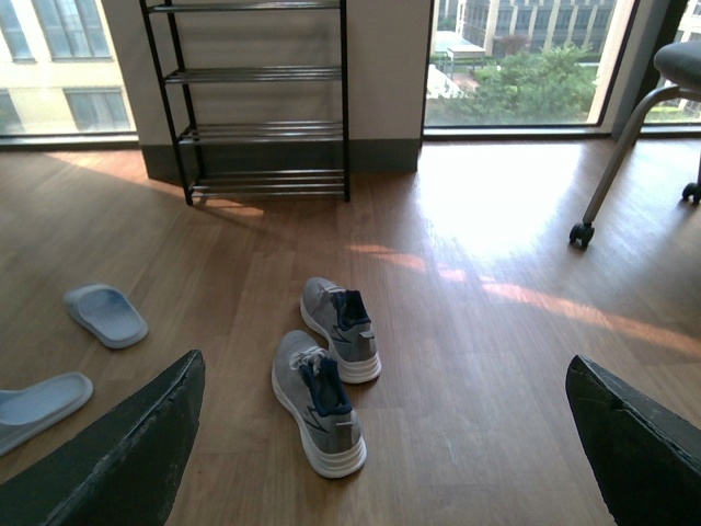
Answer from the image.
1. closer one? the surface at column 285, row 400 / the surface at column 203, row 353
The surface at column 285, row 400
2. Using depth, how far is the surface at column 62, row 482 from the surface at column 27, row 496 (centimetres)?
About 0.4 cm
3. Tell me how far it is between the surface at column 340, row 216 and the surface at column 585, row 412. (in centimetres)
About 119.7 cm
